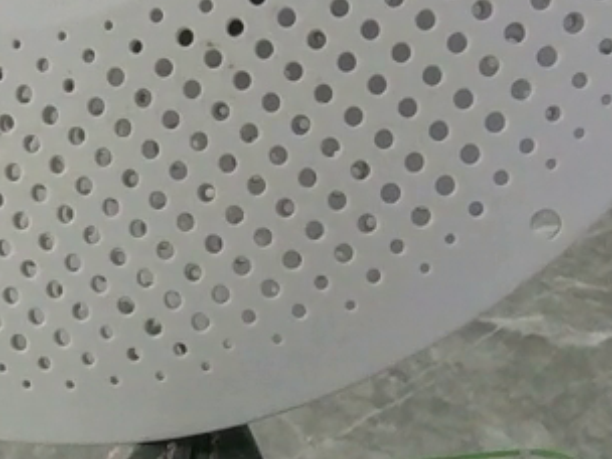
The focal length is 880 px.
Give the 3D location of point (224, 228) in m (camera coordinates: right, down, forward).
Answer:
(-0.010, 0.000, 0.110)

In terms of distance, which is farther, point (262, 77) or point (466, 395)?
point (466, 395)

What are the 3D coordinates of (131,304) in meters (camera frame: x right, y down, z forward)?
(-0.023, 0.010, 0.113)

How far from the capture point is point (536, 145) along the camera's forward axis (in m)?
0.105

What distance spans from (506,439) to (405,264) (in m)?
0.220

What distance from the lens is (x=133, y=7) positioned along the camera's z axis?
11.0 centimetres

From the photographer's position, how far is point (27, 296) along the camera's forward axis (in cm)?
11.3

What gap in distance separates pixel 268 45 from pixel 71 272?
0.038m

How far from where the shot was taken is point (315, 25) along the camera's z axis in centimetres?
10.7

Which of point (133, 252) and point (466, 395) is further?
point (466, 395)

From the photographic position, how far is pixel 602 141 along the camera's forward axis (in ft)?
0.339

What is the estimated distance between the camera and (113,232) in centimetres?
11.1

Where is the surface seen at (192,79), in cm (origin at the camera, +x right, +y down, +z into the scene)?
(-1.4, -1.8, 11.0)

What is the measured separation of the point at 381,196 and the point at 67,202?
4.0cm

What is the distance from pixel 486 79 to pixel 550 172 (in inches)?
0.51

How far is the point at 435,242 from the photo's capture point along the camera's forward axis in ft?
0.350

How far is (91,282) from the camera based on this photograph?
11.2 cm

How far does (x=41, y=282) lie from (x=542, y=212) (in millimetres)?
64

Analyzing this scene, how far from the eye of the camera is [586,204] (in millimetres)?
104

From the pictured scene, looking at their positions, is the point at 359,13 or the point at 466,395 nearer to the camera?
the point at 359,13
